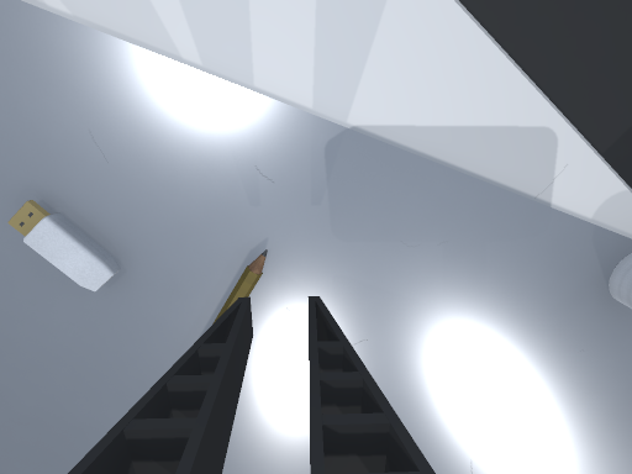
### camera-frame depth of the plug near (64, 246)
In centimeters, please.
13 centimeters

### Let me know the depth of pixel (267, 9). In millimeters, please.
117 millimeters

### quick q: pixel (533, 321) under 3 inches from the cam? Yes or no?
no

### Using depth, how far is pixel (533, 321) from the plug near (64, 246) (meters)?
0.22 meters

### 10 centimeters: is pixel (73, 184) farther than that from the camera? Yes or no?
yes

